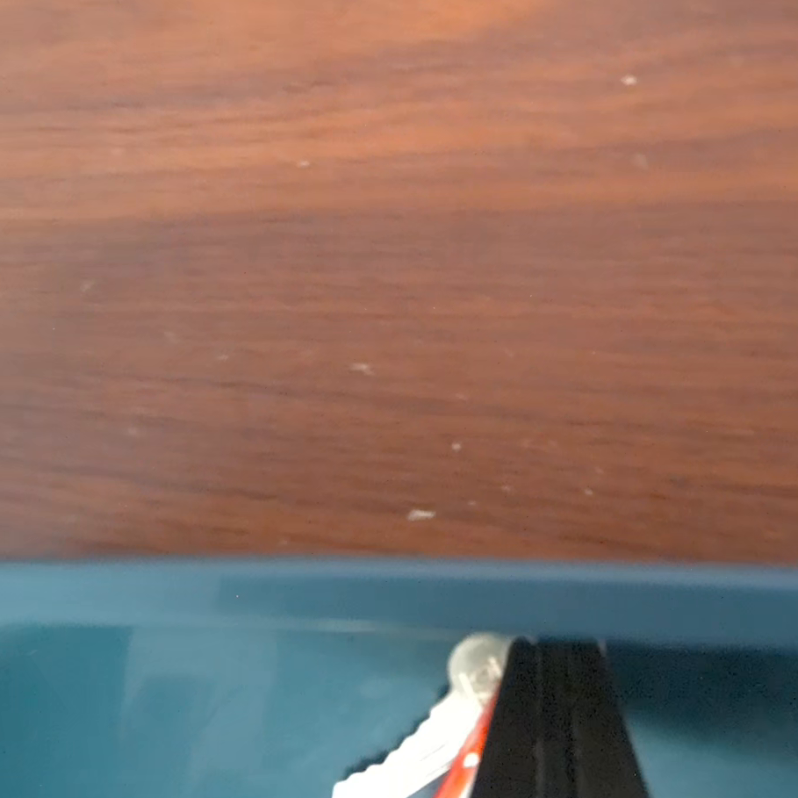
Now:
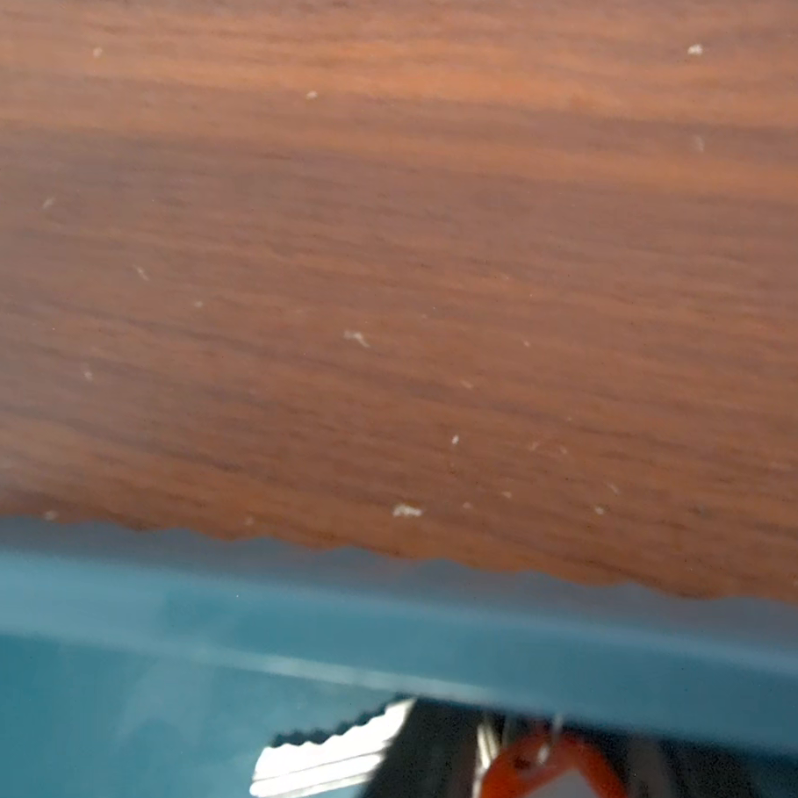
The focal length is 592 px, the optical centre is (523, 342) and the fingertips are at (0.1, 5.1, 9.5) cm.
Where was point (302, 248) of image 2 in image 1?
[307, 296]
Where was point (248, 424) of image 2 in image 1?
[274, 456]
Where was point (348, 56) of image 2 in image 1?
[331, 126]
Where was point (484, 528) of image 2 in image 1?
[489, 521]
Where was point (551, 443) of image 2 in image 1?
[541, 438]
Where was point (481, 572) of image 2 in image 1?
[487, 554]
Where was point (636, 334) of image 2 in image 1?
[605, 332]
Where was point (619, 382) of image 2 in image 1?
[594, 377]
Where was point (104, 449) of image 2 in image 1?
[152, 494]
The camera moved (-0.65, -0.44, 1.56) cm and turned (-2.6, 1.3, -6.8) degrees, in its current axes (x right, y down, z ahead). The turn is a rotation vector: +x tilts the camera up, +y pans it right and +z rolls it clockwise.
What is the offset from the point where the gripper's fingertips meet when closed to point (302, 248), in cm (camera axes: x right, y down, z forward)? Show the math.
Match in image 1: (307, 296)
Lens distortion: small
Without the rotation = (307, 296) rotated by (2.6, -1.3, 6.8) degrees = (299, 242)
Disparity in y = 242 - 248 = -6 px, too small to triangulate
Depth: about 12.5 cm
Right of the camera = (x - centre x) * depth / focal length = (302 - 523) * 12.5 / 592 = -4.7 cm
Down from the camera = (y - centre y) * depth / focal length = (248 - 342) * 12.5 / 592 = -2.0 cm
Offset = (right, down, depth) - fingertips = (-4.7, -2.0, 12.5) - (0.1, 5.1, 9.5) = (-4.8, -7.1, 3.0) cm
Between the fingers? no
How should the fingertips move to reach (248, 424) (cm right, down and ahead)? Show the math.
Match in image 1: (274, 456)
Lens distortion: small, but non-square pixels can throw off triangulation
Depth: about 12.1 cm
Right of the camera = (x - centre x) * depth / focal length = (248 - 523) * 12.1 / 592 = -5.6 cm
Down from the camera = (y - centre y) * depth / focal length = (424 - 342) * 12.1 / 592 = 1.7 cm
Offset = (right, down, depth) - fingertips = (-5.6, 1.7, 12.1) - (0.1, 5.1, 9.5) = (-5.7, -3.4, 2.6) cm
Between the fingers? no
